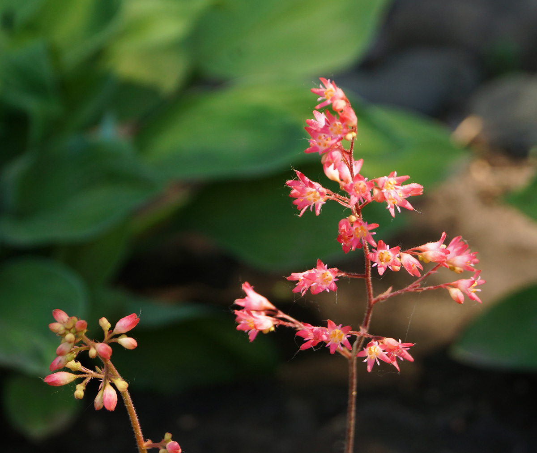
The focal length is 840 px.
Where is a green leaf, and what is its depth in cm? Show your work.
Location: (228, 132)
Edge pixels: (142, 150), (309, 110)
Size in the image = √((309 - 142)² + (150 - 110)²) = 172 px
True size ≈ 9.2 cm
Distance from the camera = focal length · true size / size in the image = 840 · 9.2 / 172 = 44.9 cm
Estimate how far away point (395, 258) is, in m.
0.226
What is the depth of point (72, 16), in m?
0.460
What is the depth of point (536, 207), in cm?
40.1
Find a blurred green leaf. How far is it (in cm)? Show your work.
Location: (194, 355)
Edge pixels: (113, 364), (273, 349)
Size in the image = √((273 - 113)² + (364 - 349)²) = 161 px
True size ≈ 8.7 cm
Distance from the camera = focal length · true size / size in the image = 840 · 8.7 / 161 = 45.4 cm
